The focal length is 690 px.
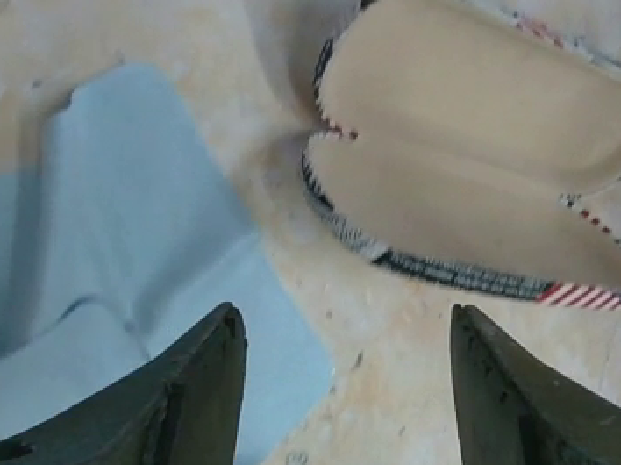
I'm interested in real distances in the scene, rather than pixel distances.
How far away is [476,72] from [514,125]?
0.035m

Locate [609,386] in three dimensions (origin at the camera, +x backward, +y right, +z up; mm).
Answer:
(-334, 150, -77)

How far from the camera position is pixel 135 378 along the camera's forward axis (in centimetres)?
10.4

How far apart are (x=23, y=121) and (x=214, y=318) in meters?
0.097

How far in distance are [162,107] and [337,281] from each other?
87 mm

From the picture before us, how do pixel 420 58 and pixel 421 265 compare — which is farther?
pixel 420 58

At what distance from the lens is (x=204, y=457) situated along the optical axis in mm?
109

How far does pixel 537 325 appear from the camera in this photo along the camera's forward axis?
30.5 centimetres

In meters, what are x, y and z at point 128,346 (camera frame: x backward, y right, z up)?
(-0.213, -0.055, -0.035)

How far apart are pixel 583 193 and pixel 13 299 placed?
0.768 feet

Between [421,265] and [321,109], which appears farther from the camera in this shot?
[321,109]

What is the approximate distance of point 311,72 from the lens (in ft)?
0.786

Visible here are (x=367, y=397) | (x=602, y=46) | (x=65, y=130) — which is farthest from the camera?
(x=602, y=46)

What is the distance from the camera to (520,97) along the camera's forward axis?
0.260 m

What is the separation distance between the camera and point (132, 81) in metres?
0.209

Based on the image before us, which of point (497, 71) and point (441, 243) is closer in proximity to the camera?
point (441, 243)

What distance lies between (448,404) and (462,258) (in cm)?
9.3

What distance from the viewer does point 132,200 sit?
212mm

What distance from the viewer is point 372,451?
26.3 centimetres

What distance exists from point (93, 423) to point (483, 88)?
0.206 m

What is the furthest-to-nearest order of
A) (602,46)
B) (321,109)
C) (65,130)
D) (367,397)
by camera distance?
(602,46)
(367,397)
(321,109)
(65,130)

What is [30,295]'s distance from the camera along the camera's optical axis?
199 mm

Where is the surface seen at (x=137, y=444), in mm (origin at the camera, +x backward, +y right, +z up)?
(-79, -20, -24)
